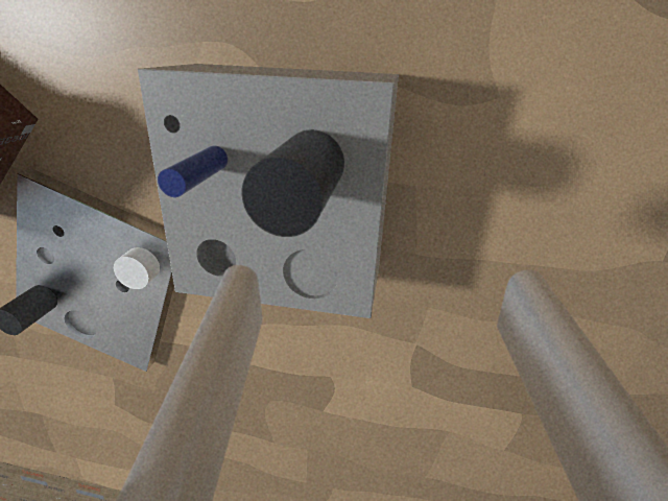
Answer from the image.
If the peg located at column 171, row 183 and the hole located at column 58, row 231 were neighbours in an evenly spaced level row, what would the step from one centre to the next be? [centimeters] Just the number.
17.3

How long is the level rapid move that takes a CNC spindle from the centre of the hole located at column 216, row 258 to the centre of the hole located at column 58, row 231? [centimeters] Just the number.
14.9

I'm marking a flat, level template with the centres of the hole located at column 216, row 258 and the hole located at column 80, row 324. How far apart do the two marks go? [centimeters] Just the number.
18.9

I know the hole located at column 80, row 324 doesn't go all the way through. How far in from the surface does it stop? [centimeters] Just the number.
0.5

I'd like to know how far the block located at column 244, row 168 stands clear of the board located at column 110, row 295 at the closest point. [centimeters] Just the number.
2.3

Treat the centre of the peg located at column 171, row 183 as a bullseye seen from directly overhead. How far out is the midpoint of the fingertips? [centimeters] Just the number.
9.0

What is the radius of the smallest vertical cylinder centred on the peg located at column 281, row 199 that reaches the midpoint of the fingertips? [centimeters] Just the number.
4.2

